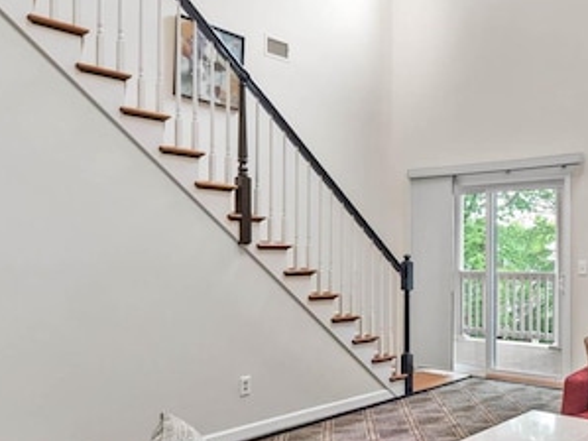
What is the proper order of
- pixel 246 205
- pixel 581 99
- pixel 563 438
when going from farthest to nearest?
1. pixel 581 99
2. pixel 246 205
3. pixel 563 438

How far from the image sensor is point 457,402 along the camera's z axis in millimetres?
5096

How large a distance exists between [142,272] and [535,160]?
12.1 ft

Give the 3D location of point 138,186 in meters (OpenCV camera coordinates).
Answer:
(-0.85, -0.19, 3.93)

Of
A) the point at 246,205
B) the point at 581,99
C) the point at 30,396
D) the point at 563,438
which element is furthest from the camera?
the point at 581,99

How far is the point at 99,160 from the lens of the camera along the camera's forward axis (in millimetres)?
3789

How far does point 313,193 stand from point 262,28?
1.55 m

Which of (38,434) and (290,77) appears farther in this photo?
(290,77)

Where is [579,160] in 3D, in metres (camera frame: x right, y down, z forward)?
(2.55, -0.55, 5.42)

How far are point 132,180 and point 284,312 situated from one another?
1.36 meters

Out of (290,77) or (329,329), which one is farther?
(290,77)

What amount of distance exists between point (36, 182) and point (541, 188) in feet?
14.1

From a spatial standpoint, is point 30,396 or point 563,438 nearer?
point 563,438

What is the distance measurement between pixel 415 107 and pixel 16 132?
437 centimetres

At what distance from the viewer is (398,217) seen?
7073 millimetres

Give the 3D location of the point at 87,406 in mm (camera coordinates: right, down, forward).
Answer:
(-1078, 1011, 3704)

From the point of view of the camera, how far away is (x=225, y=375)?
168 inches

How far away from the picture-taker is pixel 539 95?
19.0 feet

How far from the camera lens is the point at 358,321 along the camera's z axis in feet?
16.6

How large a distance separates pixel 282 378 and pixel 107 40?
276 centimetres

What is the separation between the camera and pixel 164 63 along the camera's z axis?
544cm

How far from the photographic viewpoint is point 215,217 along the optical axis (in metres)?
4.23

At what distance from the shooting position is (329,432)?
4.43 meters
